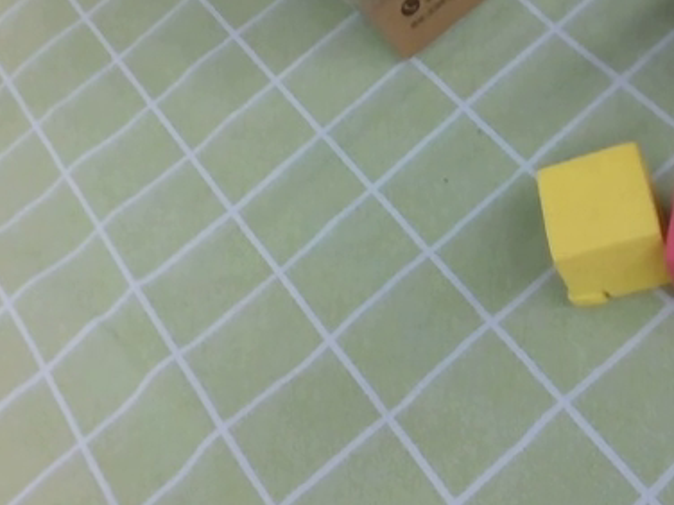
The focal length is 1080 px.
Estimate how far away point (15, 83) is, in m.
0.526
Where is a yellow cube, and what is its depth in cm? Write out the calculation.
Position in the image: (597, 199)
Edges: (584, 157), (622, 295)
Size in the image = √((622 - 584)² + (295 - 157)²) = 143 px
Physical size ≈ 4.8 cm
Distance from the camera = focal length × physical size / size in the image = 1080 × 4.8 / 143 = 36.3 cm
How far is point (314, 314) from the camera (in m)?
0.402
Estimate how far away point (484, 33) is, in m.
0.443
